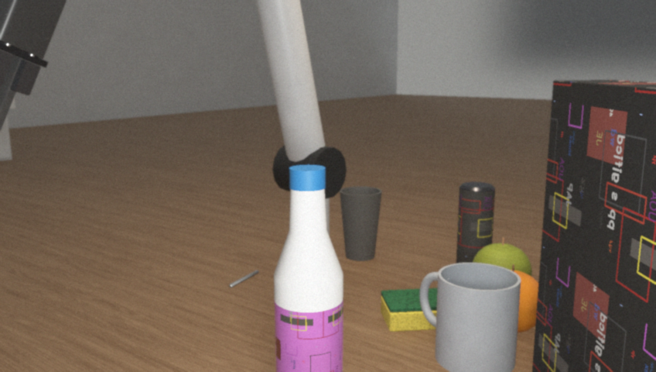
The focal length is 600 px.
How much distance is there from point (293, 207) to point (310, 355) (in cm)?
12.5

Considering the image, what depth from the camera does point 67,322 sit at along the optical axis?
745 mm

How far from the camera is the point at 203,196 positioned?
1.438m

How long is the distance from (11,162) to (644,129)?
6.479ft

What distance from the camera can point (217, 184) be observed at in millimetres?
1583

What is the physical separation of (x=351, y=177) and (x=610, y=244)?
48.75 inches

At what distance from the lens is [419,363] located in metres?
0.643

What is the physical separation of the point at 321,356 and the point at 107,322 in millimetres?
365

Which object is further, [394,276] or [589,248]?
[394,276]

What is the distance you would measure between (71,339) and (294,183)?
0.389 metres

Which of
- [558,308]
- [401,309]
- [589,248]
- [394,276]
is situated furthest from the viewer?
[394,276]

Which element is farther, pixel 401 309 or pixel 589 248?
pixel 401 309

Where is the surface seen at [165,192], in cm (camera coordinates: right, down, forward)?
(-40.5, 1.6, 148.2)

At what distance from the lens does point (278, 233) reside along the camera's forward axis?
1126 mm

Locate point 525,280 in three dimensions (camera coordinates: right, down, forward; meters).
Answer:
(0.230, 0.110, 0.694)

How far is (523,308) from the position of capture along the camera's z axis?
0.678m

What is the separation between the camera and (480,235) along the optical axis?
2.932 feet

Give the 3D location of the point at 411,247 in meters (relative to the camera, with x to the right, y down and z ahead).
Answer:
(0.145, 0.107, 1.040)

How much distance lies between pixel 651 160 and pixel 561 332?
0.662 ft

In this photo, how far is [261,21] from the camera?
2.335 feet

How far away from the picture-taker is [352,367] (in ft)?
2.078

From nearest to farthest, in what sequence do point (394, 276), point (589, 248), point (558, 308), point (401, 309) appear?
point (589, 248) → point (558, 308) → point (401, 309) → point (394, 276)

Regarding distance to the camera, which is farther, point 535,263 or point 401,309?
point 535,263
